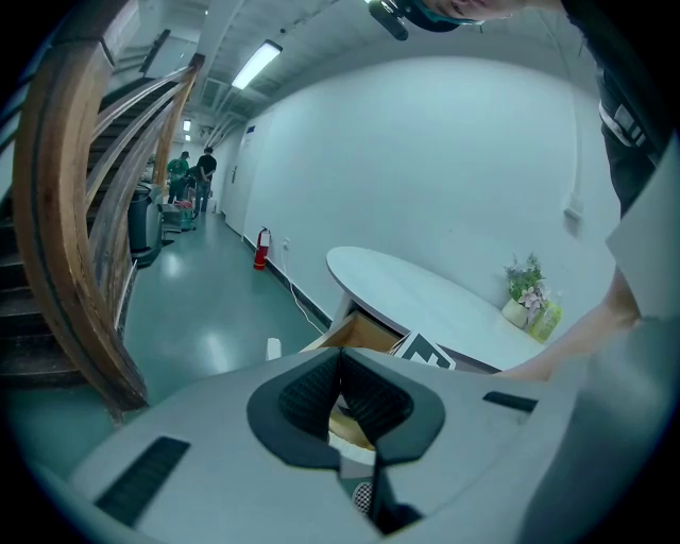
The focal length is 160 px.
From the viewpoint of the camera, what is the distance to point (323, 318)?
130.0cm

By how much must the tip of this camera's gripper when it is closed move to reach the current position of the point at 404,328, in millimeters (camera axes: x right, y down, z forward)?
(92, 41, 120)

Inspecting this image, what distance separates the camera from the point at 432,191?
0.73 metres

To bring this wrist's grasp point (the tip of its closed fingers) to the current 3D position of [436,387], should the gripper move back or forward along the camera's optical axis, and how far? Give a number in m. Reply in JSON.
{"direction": "back", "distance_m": 0.058}

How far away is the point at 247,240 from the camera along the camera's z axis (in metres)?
2.31

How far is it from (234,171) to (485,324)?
407.7cm

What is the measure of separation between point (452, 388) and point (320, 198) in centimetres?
136.2

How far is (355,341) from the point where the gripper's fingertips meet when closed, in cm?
40.9

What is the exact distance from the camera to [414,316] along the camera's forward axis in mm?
275

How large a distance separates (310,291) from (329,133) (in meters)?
1.39

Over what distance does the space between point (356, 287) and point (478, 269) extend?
694 millimetres

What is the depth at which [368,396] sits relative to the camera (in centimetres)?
7.3

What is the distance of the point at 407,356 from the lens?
137 mm

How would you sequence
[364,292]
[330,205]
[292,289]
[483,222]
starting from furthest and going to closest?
[292,289] > [330,205] > [483,222] > [364,292]

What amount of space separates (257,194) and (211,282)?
1347 millimetres

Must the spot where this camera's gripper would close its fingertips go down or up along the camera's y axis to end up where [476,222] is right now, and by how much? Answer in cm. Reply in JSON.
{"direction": "up", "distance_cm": 26.7}

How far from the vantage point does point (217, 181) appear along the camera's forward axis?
3.82 meters

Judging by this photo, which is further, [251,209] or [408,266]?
[251,209]

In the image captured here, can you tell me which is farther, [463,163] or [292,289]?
[292,289]

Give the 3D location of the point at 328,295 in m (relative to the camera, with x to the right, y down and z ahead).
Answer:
(-0.083, 0.222, 1.255)

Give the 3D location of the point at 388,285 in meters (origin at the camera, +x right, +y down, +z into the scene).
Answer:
(0.118, 0.042, 0.378)

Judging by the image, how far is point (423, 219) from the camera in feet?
2.54

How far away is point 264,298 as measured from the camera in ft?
4.56

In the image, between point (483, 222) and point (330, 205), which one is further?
point (330, 205)

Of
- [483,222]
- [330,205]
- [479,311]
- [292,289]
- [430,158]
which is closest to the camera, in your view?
[479,311]

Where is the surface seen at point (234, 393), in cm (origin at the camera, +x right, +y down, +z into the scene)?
(-4.2, 5.0, 4.8)

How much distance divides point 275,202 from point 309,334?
1.45 metres
